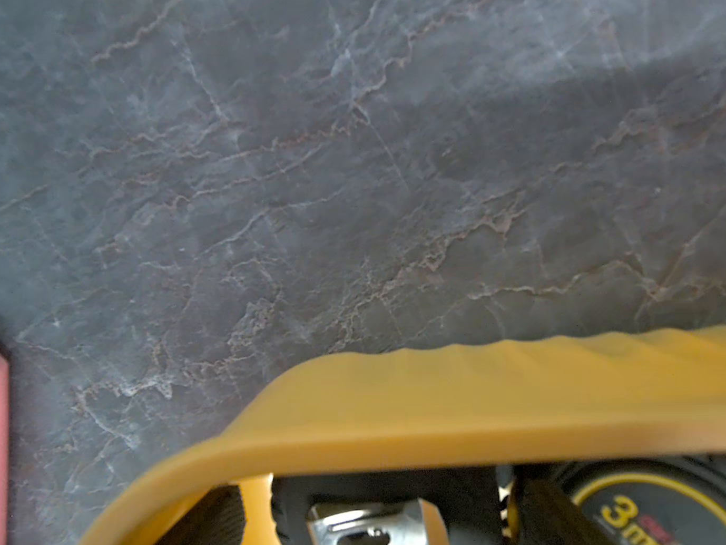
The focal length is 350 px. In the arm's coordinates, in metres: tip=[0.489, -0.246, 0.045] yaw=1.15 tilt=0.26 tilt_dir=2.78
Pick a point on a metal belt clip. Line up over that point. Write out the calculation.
Metal belt clip: pixel (366, 537)
Spot straight below the gripper: (374, 507)
Gap right in the picture ≈ -0.002 m
Gap up in the picture ≈ 0.000 m
Picture right, in the arm's axes = (cos(yaw), sin(yaw)) = (cos(1.15), sin(1.15)) = (0.408, 0.913)
Picture up, in the arm's axes = (-sin(yaw), cos(yaw)) = (-0.913, 0.408)
Move = gap right × picture right + gap up × picture up = -0.002 × (0.408, 0.913) + 0.000 × (-0.913, 0.408) = (-0.001, -0.002) m
Goal = tip + move = (0.489, -0.246) + (-0.001, -0.002) = (0.488, -0.248) m
Distance to move = √((-0.001)² + (-0.002)²) = 0.002 m
Lined up before the move (within 0.02 m)? 0.002 < 0.02, so yes
